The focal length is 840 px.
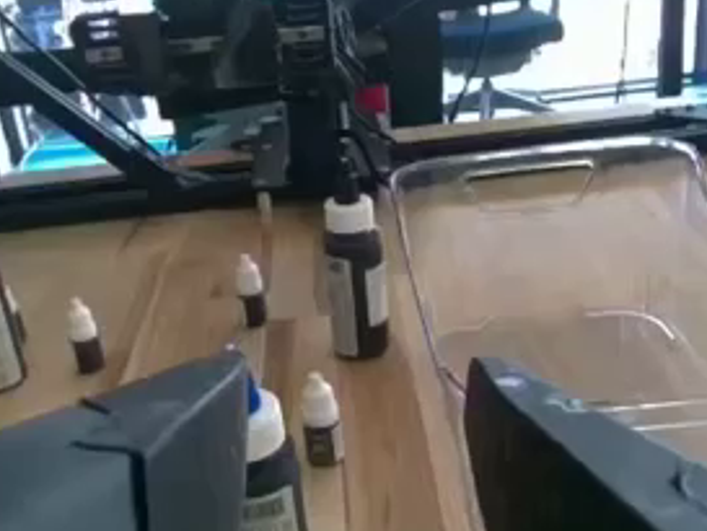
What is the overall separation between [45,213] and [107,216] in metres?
0.06

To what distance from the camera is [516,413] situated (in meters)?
0.09

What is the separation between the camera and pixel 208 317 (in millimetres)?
575

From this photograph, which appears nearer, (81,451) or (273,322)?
(81,451)

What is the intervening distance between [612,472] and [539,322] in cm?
46.6

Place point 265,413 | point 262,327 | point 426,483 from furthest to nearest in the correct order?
point 262,327
point 426,483
point 265,413

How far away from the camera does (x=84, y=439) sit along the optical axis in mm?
67

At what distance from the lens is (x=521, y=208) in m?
0.70

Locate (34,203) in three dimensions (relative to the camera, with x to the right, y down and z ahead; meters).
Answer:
(-0.298, -0.058, 0.767)

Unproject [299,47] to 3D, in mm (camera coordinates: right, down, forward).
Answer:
(-38, -150, 579)

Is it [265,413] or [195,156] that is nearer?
[265,413]

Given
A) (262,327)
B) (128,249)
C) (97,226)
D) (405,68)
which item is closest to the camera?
(262,327)

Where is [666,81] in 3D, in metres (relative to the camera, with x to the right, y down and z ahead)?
(0.984, -0.582, 2.730)

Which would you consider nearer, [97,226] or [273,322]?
[273,322]

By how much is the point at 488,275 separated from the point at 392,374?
0.14 m

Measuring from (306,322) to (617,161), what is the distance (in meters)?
0.36

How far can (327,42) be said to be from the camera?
1.888 feet

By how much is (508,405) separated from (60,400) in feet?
1.48

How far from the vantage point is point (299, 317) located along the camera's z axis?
1.849 ft

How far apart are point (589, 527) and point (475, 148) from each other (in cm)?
76.1

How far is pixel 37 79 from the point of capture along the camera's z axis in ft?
2.31

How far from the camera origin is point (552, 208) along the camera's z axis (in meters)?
0.69

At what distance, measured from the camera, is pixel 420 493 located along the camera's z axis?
398mm
